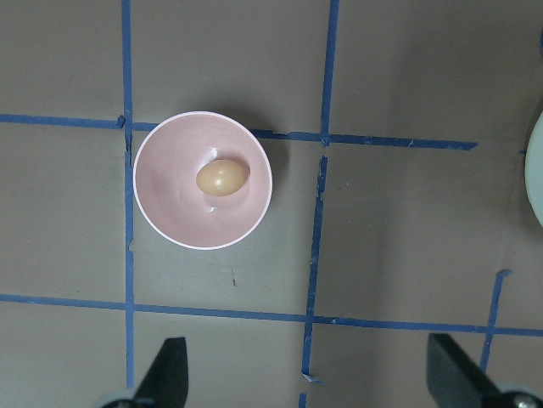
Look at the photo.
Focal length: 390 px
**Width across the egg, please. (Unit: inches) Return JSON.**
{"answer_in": 2.0}

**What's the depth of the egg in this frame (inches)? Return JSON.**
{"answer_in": 18.0}

